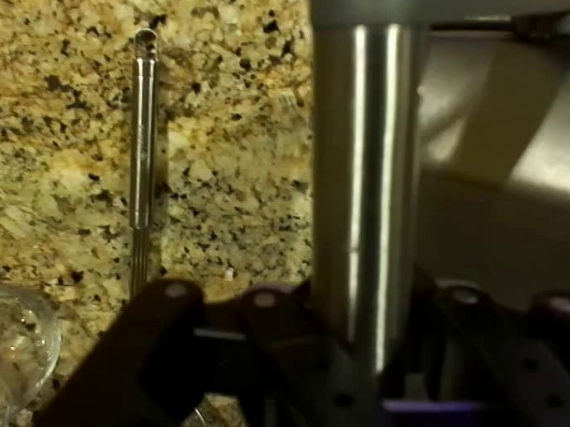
Of the surface at (57, 41) and the bar at (365, 156), which sits deeper in the scene? surface at (57, 41)
Of the surface at (109, 9) and the surface at (383, 176), which sits deeper in the scene? surface at (109, 9)
Of the surface at (157, 73) and the surface at (389, 410), which sits deeper in the scene? surface at (157, 73)
how far is it the bar at (365, 156) to the surface at (57, 41)
Give it in inches. 14.2
Is the separation between the surface at (203, 214) and the camera under 7.2 in? Write 1 for yes and 0 for no. 0
How much distance lies between the surface at (157, 73) and the surface at (389, 410), point to point? Give it in inches. 14.0
I'd like the distance from the camera to the surface at (67, 130). Give it in inches. 16.8
Could you tell me how far apart the surface at (109, 9) and the surface at (203, 214) really are? Give it in inches. 6.2
